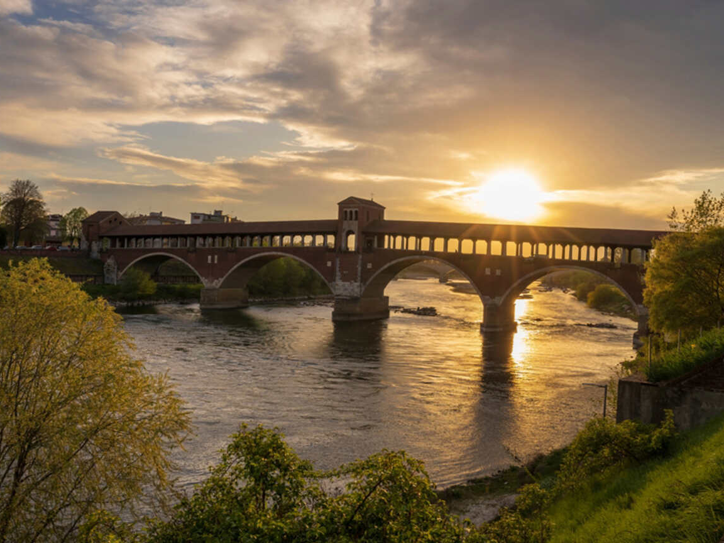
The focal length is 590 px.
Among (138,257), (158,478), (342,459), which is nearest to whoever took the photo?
(158,478)

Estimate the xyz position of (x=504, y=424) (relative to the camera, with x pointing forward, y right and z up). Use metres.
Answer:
(21.29, 5.14, -5.53)

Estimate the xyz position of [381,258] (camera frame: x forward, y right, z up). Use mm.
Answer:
(53325, 1732, 1162)

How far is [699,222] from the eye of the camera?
26.1 m

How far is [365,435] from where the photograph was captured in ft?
63.5

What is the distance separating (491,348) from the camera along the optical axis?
39.8 m

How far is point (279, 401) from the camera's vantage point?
23860mm

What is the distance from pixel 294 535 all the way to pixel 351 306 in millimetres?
47584

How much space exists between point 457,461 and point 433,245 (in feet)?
119

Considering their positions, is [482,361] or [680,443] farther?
[482,361]

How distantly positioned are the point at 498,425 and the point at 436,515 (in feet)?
50.3

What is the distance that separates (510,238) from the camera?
47.5 metres

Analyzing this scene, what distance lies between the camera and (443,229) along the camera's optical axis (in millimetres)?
50709

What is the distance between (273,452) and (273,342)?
32919 mm

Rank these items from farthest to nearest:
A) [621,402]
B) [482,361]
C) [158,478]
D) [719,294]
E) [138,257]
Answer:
[138,257] > [482,361] > [719,294] > [621,402] > [158,478]

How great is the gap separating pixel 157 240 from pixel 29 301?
63362 millimetres

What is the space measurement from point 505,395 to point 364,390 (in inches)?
246

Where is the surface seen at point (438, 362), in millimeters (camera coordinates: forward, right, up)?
(33684, 4369, -5210)

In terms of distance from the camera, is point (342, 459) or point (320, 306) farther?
point (320, 306)

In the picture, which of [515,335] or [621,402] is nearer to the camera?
[621,402]

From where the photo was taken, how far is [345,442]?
1849cm

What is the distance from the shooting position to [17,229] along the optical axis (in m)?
75.6

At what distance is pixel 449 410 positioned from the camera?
2301cm
